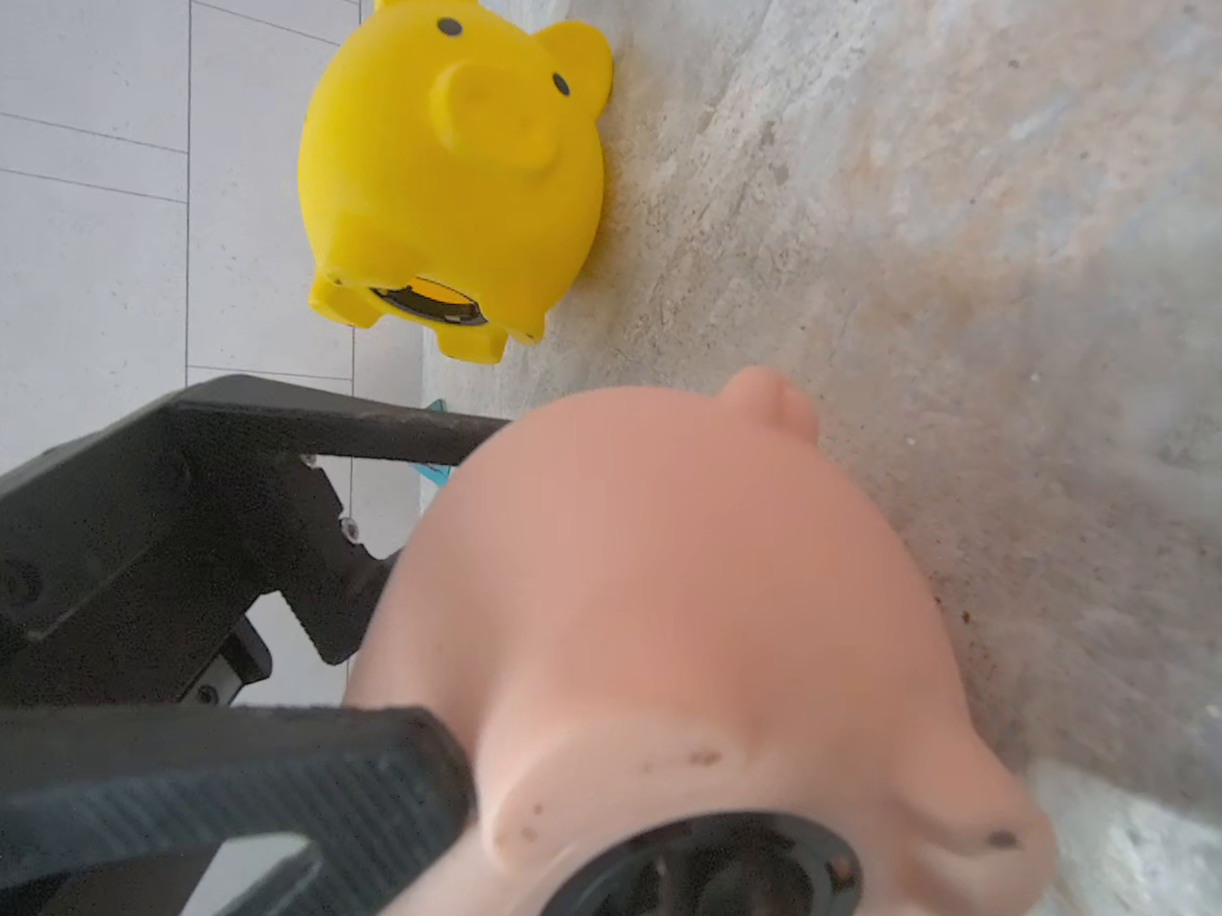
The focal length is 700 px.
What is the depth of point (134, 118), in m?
0.563
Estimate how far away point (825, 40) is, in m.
0.168
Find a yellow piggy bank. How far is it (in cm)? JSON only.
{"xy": [452, 141], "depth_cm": 21.7}
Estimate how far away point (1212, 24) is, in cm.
9.9
